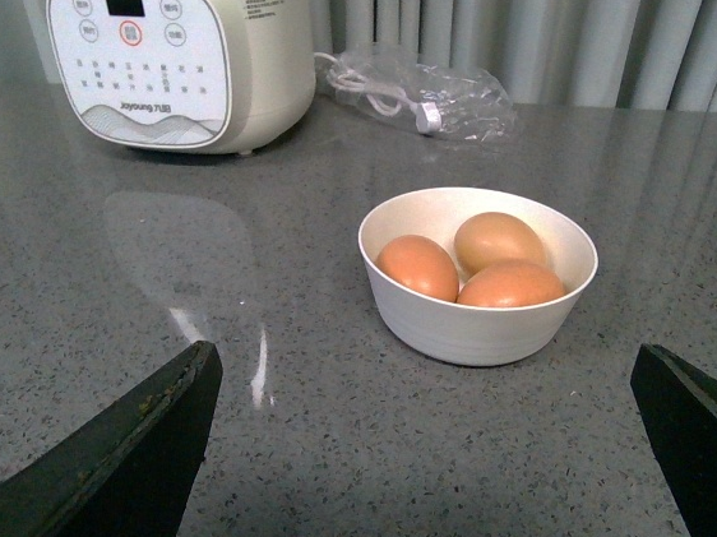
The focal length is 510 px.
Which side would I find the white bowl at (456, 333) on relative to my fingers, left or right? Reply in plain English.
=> In the photo, the white bowl at (456, 333) is found to the right of the gripper.
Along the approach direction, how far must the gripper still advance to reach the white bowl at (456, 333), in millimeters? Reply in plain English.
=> Along where the gripper points, the separation between its tips and the white bowl at (456, 333) is 98 mm.
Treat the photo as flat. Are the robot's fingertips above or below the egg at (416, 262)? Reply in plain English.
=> In the photo, the robot's fingertips are below the egg at (416, 262).
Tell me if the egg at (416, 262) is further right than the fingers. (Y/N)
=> Y.
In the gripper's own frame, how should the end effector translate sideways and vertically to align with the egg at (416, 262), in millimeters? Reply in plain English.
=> In the gripper's own frame, pointing the fingers straight at the egg at (416, 262) calls for a shift of 11 mm right and 63 mm down.
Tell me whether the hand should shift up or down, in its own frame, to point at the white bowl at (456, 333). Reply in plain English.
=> In gripper coordinates, pointing straight at the white bowl at (456, 333) requires the gripper to move down.
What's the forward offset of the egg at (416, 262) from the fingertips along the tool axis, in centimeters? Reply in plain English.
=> The egg at (416, 262) lies ahead of the gripper tips, along the gripper axis, by 13.6 cm.
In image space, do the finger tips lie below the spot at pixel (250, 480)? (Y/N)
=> N.
